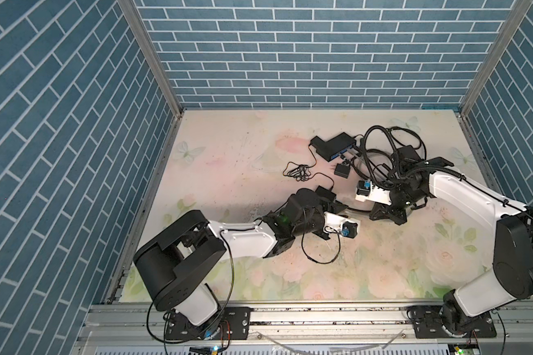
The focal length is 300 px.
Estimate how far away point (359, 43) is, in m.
1.048
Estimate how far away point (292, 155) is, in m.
1.096
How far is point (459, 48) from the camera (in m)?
1.067
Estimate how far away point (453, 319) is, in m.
0.666
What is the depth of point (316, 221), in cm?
74.5
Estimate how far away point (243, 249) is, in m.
0.565
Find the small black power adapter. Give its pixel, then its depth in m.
(342, 170), 1.037 m
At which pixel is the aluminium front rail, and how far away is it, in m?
(345, 325), 0.765 m
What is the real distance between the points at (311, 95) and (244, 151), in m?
0.357
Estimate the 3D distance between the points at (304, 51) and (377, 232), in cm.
65.2
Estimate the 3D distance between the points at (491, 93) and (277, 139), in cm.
81.2
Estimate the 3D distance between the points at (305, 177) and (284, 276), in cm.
32.0
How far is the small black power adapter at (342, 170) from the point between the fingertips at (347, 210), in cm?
21.3
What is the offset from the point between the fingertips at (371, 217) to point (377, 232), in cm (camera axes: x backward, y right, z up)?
-5.8, 3.2, -6.1
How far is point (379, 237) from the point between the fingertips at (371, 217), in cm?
9.5
